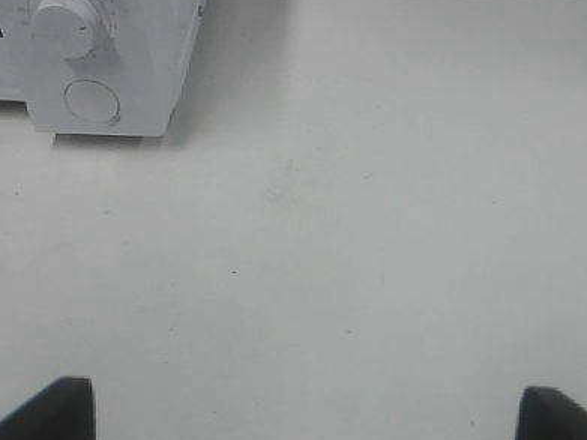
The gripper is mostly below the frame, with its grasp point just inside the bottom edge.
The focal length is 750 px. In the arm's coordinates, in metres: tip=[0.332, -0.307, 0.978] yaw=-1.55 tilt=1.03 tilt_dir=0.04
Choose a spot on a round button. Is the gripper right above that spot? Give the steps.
Round button: at (66, 23)
Where the gripper would land: below the picture
Error right in the picture ~ -0.143 m
Error up in the picture ~ 0.328 m
Picture right, in the arm's axes = (cos(yaw), sin(yaw)) = (cos(-1.55), sin(-1.55)) = (0.021, -1.000)
Picture up, in the arm's axes = (-sin(yaw), cos(yaw)) = (1.000, 0.021)
Move = error right * picture right + error up * picture up = -0.143 * (0.021, -1.000) + 0.328 * (1.000, 0.021) = (0.325, 0.150) m
Target = tip + move = (0.332, -0.307) + (0.325, 0.150) = (0.657, -0.157) m
Length of the move = sqrt(0.325**2 + 0.150**2) = 0.358 m
Lined up (within 0.02 m)? 0.358 >= 0.02, so no
